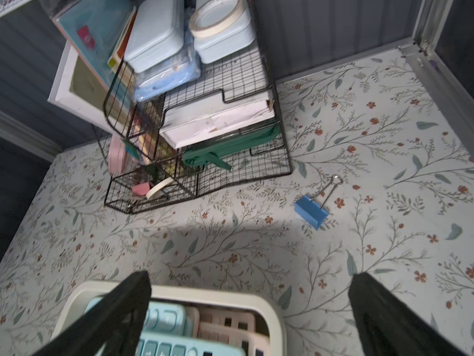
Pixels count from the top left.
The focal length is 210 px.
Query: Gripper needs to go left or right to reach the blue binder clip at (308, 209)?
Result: right
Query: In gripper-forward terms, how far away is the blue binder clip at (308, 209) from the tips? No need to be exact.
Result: 23 centimeters
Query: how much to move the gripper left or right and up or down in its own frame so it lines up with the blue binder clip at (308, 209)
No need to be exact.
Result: 10 centimeters to the right, then 14 centimeters down
